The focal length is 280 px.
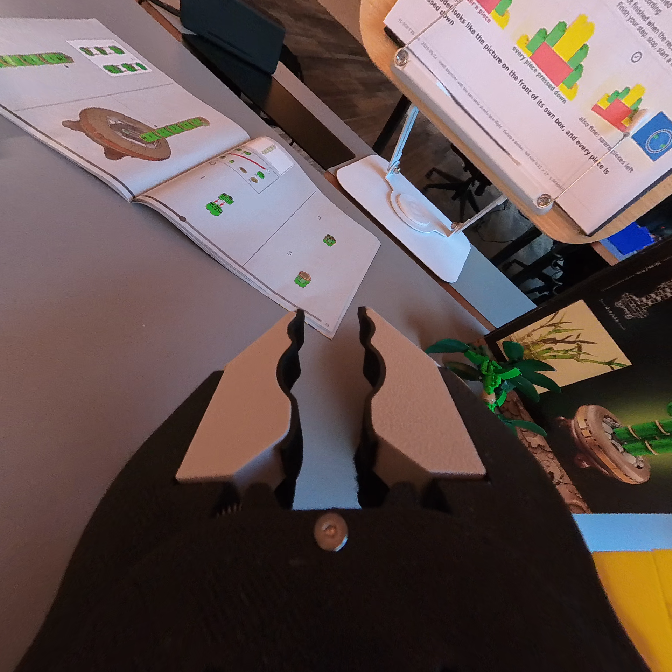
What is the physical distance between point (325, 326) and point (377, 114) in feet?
10.68

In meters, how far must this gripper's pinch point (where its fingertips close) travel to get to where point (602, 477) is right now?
0.30

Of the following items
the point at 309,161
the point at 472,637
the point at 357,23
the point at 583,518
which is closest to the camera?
the point at 472,637

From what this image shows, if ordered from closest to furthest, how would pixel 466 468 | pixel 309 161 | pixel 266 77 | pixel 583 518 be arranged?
pixel 466 468 → pixel 583 518 → pixel 309 161 → pixel 266 77

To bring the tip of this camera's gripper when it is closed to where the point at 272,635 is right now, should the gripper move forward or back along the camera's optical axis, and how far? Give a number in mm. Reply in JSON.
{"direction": "back", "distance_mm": 114}

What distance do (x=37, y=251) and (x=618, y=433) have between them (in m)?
0.45

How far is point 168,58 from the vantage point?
1.083ft

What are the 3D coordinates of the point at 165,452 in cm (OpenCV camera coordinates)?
(-4.1, 2.8, 6.8)

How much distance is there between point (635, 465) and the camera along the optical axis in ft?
0.78

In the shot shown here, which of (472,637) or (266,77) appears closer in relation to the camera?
(472,637)

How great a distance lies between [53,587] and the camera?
119 millimetres

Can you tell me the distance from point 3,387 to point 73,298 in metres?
0.06

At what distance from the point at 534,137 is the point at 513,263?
2.46m

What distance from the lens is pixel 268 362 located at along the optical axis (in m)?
0.10

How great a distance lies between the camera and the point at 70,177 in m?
0.21

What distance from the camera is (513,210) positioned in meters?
3.37

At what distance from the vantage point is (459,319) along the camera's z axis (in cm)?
36.6

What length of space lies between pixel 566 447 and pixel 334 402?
236 mm

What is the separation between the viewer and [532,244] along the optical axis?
3.08 metres

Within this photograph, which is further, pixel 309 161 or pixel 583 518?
pixel 309 161

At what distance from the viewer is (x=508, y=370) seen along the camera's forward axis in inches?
9.97

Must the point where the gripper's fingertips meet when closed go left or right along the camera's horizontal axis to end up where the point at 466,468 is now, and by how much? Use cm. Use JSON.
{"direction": "right", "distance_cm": 3.1}

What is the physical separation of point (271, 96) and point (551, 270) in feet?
7.44

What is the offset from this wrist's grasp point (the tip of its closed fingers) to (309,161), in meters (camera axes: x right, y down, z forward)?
(-0.034, -0.222, 0.227)

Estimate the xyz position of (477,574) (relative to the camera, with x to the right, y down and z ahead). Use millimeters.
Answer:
(22, 38, 45)

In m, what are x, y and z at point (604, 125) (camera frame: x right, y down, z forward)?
(0.238, -0.187, 0.250)

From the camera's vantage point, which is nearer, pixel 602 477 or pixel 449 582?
pixel 449 582
